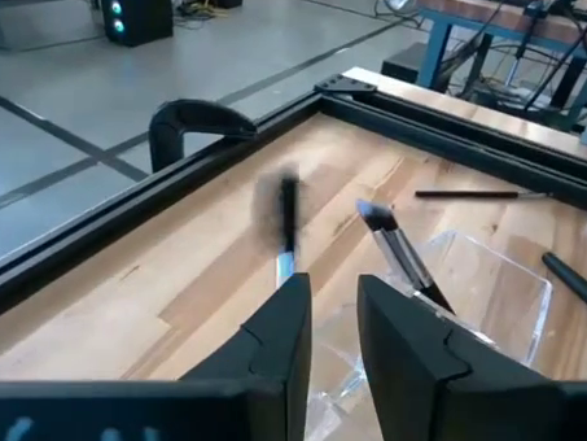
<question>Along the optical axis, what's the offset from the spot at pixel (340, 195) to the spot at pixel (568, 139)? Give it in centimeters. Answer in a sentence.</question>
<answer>Taking the spot at pixel (340, 195) as the reference, the spot at pixel (568, 139) is farther away by 12.6 centimetres.</answer>
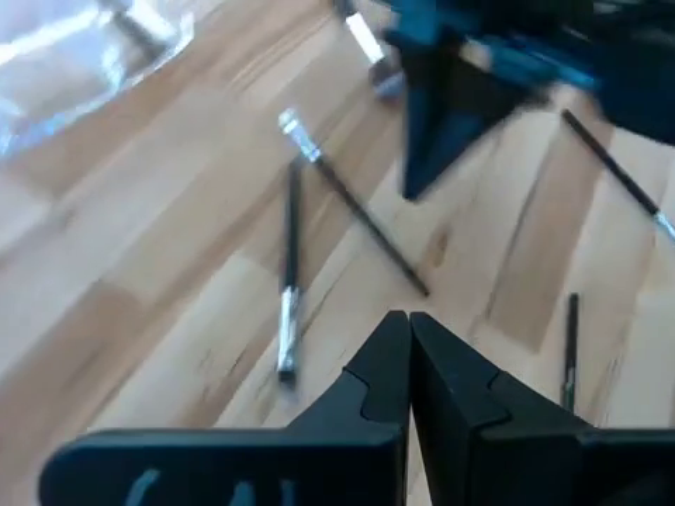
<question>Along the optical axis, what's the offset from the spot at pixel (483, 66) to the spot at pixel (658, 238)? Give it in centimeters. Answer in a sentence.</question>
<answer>Taking the spot at pixel (483, 66) as the reference, the spot at pixel (658, 238) is farther away by 13.2 centimetres.</answer>
